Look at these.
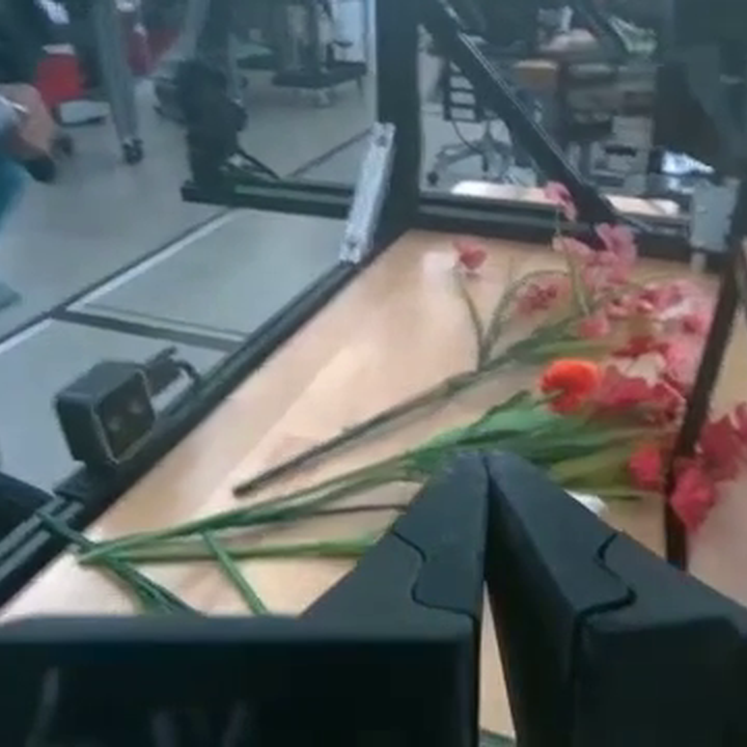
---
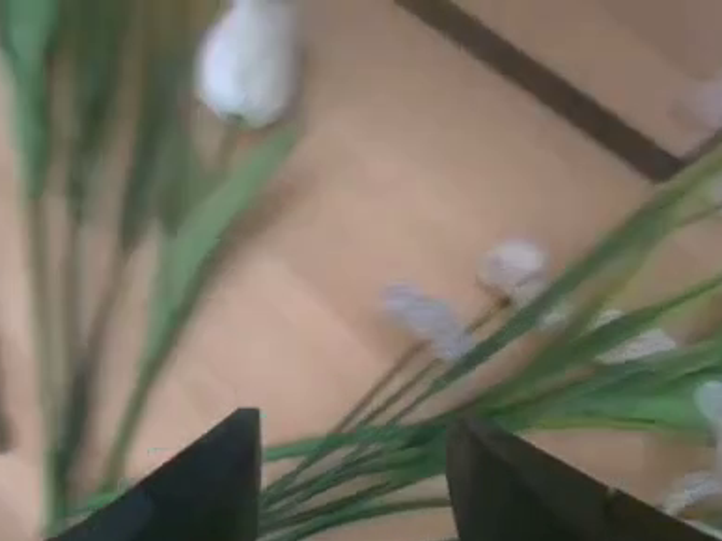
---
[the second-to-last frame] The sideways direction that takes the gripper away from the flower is left.
